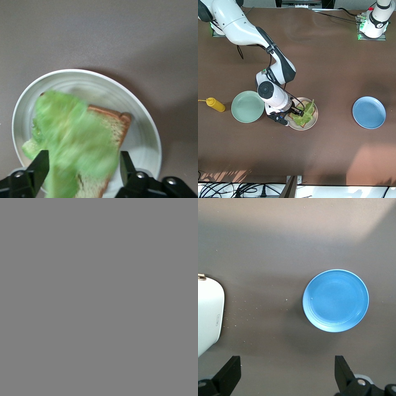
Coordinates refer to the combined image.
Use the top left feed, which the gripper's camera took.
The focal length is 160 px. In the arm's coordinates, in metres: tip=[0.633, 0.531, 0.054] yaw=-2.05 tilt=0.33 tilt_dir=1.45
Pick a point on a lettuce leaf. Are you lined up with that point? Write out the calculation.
Lettuce leaf: pixel (73, 138)
Where the gripper would land: (92, 147)
Offset right in the image ≈ -0.021 m
Offset up in the image ≈ 0.010 m
Image right, in the arm's axes = (cos(yaw), sin(yaw)) = (cos(-2.05), sin(-2.05)) = (-0.461, -0.887)
Image up, in the arm's axes = (-sin(yaw), cos(yaw)) = (0.887, -0.461)
Move = offset right × image right + offset up × image up = -0.021 × (-0.461, -0.887) + 0.010 × (0.887, -0.461) = (0.019, 0.014) m
Target = tip + move = (0.633, 0.531) + (0.019, 0.014) = (0.652, 0.545) m
Length of the move = √(0.019² + 0.014²) = 0.024 m
Lined up (within 0.02 m)? 0.024 ≥ 0.02, so no
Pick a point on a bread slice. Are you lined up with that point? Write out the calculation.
Bread slice: pixel (114, 123)
Where the gripper would land: (92, 147)
Offset right in the image ≈ 0.022 m
Offset up in the image ≈ 0.026 m
Image right, in the arm's axes = (cos(yaw), sin(yaw)) = (cos(-2.05), sin(-2.05)) = (-0.461, -0.887)
Image up, in the arm's axes = (-sin(yaw), cos(yaw)) = (0.887, -0.461)
Move = offset right × image right + offset up × image up = 0.022 × (-0.461, -0.887) + 0.026 × (0.887, -0.461) = (0.013, -0.032) m
Target = tip + move = (0.633, 0.531) + (0.013, -0.032) = (0.646, 0.499) m
Length of the move = √(0.013² + (-0.032)²) = 0.035 m
Lined up (within 0.02 m)? 0.035 ≥ 0.02, so no
